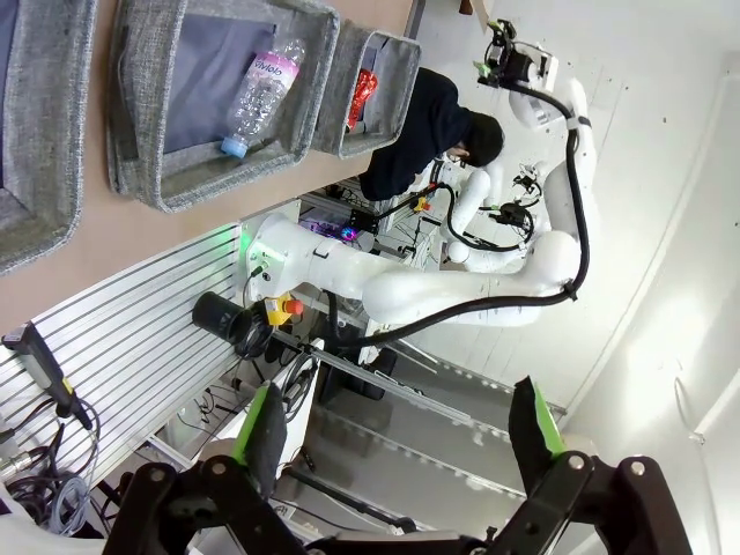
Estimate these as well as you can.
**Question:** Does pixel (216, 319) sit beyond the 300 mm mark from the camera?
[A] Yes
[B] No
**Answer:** A

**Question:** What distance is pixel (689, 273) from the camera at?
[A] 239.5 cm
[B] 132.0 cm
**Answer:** A

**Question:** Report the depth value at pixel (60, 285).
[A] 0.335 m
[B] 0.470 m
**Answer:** A

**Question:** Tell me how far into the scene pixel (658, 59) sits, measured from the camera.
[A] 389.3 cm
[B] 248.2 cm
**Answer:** B

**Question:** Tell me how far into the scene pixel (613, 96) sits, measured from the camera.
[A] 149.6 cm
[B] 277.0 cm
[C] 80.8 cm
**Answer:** B

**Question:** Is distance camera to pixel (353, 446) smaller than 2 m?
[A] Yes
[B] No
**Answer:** B

